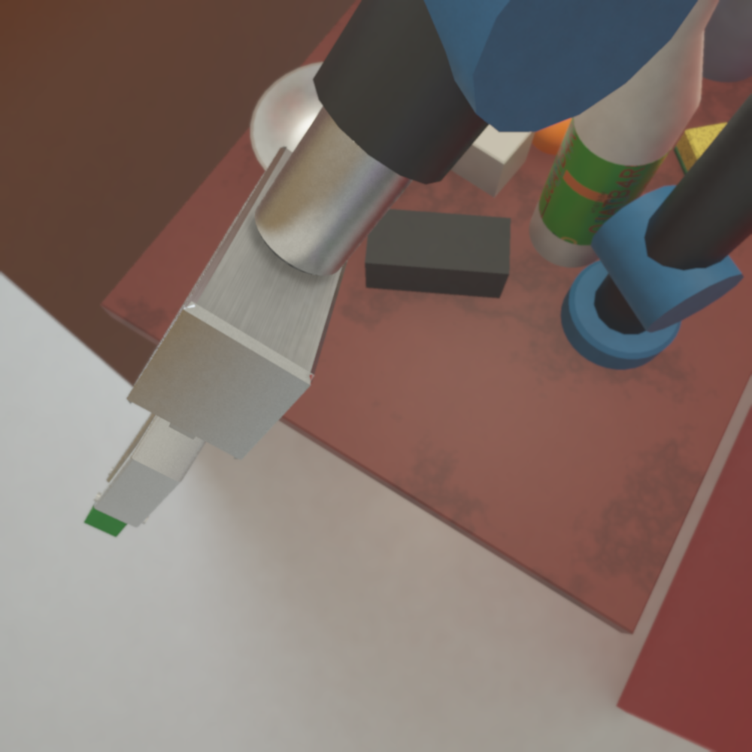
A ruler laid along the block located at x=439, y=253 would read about 0.123 m.
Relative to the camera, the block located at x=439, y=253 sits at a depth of 0.553 m.
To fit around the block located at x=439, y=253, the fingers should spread 0.070 m.
